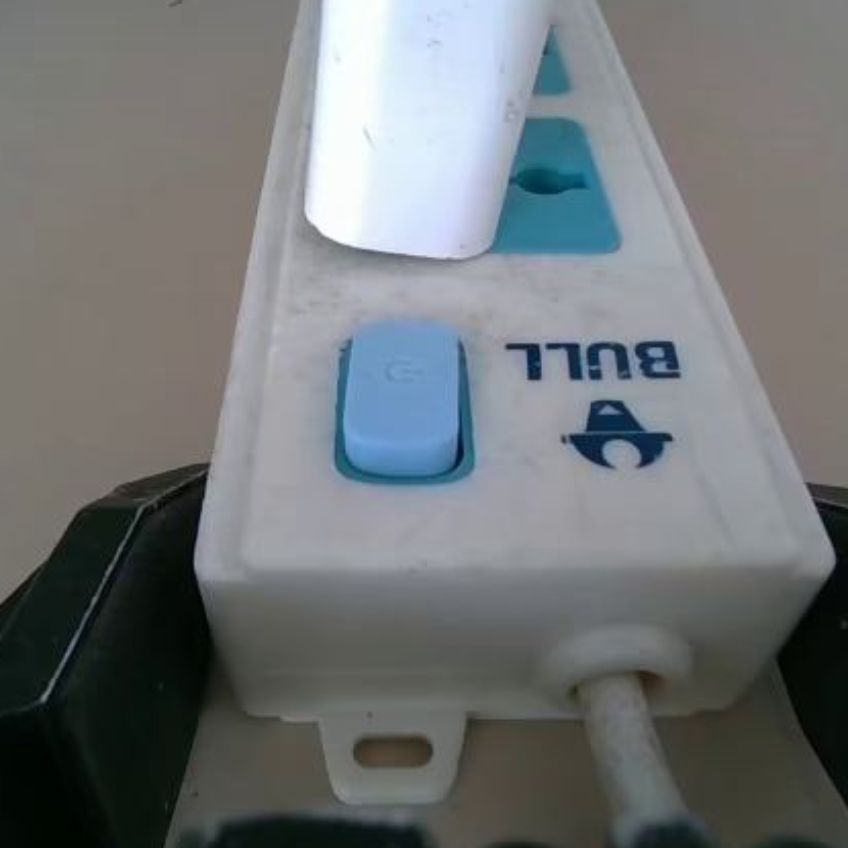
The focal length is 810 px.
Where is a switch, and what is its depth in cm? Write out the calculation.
Position in the image: (401, 401)
Endpoints: (344, 399), (458, 399)
Apparent size = 458 - 344 = 114 px
Real size: about 1.1 cm
Distance from the camera = focal length * real size / apparent size = 810 * 1.1 / 114 = 7.8 cm
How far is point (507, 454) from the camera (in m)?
0.077
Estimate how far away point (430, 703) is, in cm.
8.2
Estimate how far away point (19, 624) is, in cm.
6.2
